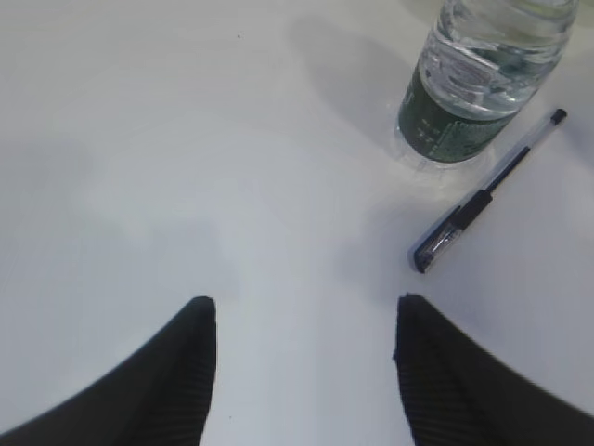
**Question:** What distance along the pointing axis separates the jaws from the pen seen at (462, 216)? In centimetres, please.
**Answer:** around 17.2 centimetres

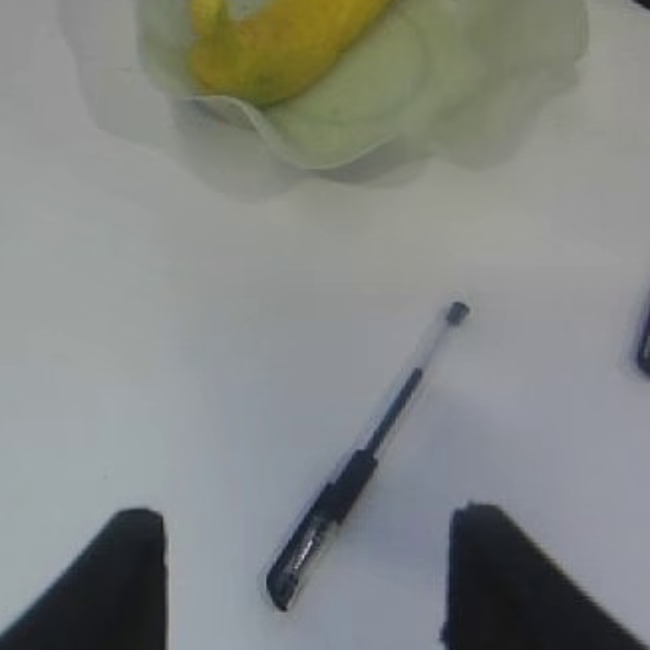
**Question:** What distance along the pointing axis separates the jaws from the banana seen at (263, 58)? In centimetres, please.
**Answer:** around 33.8 centimetres

